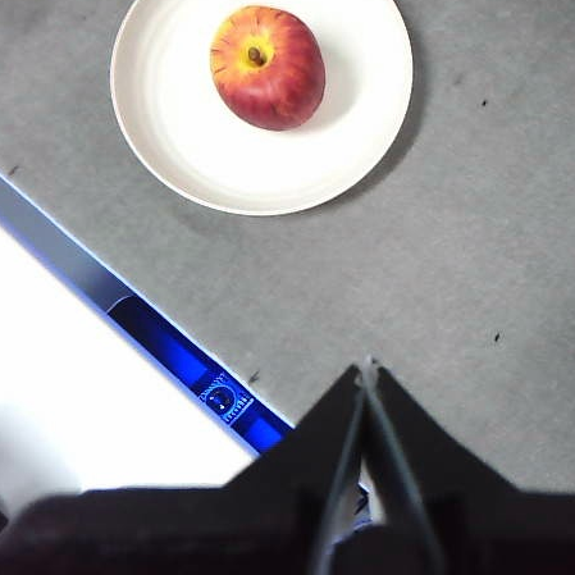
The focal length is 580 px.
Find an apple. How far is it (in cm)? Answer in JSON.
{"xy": [269, 64], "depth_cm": 34.5}
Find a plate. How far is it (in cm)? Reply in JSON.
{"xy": [348, 128], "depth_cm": 39.9}
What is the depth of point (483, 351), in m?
0.381
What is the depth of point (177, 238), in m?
0.391
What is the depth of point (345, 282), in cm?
38.8
